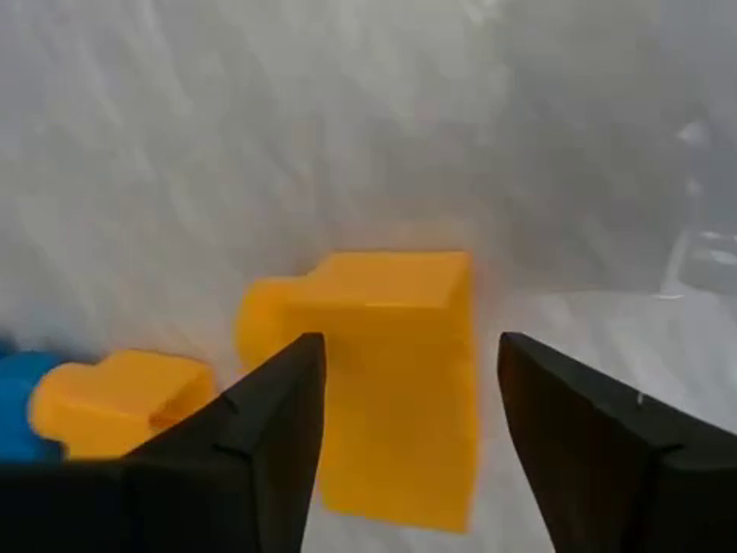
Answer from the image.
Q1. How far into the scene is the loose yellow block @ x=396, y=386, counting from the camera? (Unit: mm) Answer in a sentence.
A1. The depth of the loose yellow block @ x=396, y=386 is 115mm.

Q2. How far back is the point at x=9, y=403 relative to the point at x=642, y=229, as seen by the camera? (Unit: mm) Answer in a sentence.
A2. Along the viewing axis, the point at x=9, y=403 lies beyond the point at x=642, y=229 by 60mm.

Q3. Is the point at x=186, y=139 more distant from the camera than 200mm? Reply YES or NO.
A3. NO

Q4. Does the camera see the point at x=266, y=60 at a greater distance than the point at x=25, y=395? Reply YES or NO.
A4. NO

